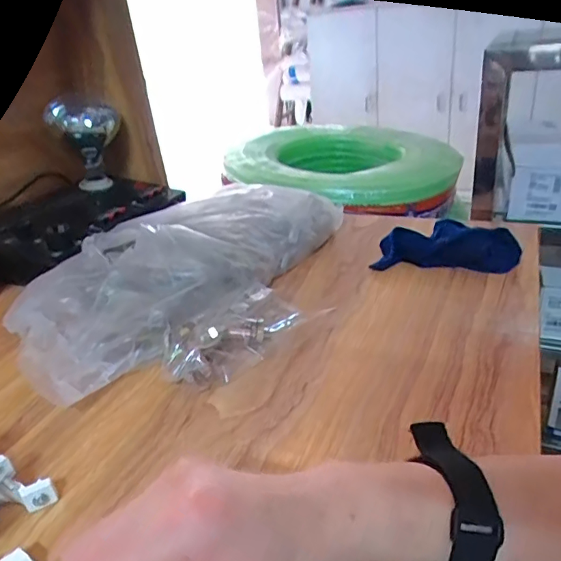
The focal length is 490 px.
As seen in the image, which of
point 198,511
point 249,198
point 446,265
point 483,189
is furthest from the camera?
point 483,189

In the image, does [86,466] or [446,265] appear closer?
[86,466]

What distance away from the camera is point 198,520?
6.93 inches

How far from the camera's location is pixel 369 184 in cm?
89.3

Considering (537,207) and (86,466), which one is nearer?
(86,466)

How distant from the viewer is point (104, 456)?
398mm

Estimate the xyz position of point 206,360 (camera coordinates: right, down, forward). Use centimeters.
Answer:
(-6.9, 7.4, 46.2)

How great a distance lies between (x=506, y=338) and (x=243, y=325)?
26.0 centimetres

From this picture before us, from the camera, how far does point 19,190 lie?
843 millimetres

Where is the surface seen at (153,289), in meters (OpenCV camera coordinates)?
(-0.137, 0.009, 0.532)

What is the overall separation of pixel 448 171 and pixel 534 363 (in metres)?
0.713

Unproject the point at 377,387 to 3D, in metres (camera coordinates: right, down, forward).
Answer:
(0.086, 0.095, 0.435)

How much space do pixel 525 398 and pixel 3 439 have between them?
44.6 centimetres

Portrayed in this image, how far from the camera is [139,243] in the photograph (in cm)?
55.1

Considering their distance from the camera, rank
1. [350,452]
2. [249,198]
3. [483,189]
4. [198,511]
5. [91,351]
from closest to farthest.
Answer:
[198,511], [350,452], [91,351], [249,198], [483,189]

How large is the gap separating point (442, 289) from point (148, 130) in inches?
24.07

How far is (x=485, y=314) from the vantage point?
524 millimetres

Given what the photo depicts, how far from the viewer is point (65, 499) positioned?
36.3cm

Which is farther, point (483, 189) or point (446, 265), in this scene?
point (483, 189)

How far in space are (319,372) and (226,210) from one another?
0.288 m

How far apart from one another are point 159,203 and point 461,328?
0.549 m

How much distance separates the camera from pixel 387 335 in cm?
50.1

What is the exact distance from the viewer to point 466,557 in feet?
0.759
